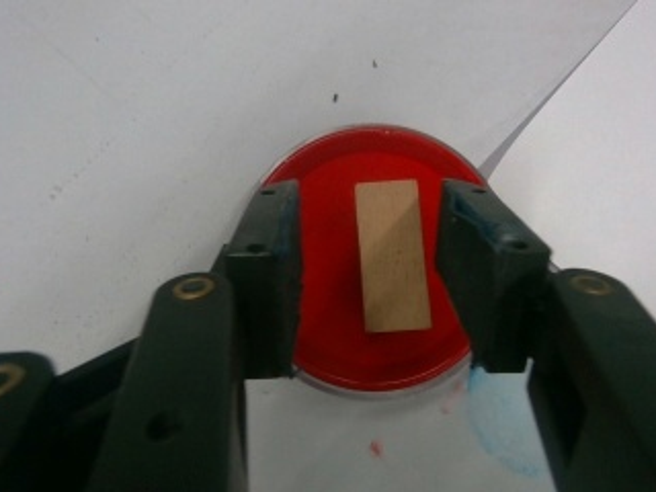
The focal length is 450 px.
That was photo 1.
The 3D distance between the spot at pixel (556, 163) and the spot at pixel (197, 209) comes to 0.118 m.
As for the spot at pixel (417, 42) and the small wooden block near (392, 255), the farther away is the spot at pixel (417, 42).
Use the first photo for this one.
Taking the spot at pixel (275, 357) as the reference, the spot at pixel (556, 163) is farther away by 0.059 m.
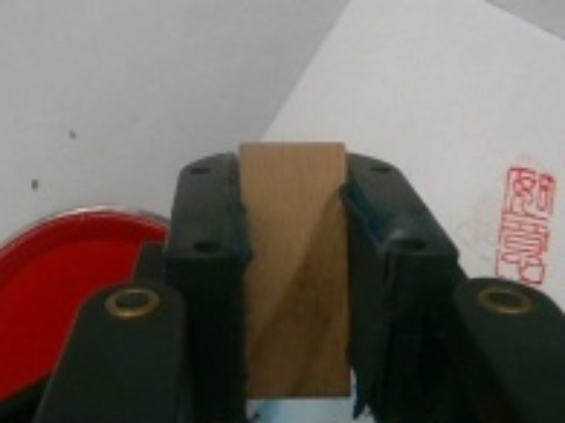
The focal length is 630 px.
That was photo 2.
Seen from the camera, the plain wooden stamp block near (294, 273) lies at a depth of 0.102 m.
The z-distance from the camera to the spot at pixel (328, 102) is 0.185 m.
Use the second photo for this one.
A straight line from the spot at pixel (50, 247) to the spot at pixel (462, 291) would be 0.115 m long.
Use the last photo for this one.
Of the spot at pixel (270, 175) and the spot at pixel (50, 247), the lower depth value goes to the spot at pixel (270, 175).
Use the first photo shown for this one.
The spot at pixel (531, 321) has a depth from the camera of 0.080 m.
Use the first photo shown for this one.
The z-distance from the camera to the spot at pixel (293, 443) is 0.133 m.
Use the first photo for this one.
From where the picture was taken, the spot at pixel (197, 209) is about 0.147 m away.
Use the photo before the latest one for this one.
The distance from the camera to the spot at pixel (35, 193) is 0.151 m.
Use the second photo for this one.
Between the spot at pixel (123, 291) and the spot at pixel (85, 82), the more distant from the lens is the spot at pixel (85, 82).
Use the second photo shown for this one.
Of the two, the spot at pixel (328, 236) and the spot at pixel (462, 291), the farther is the spot at pixel (328, 236).
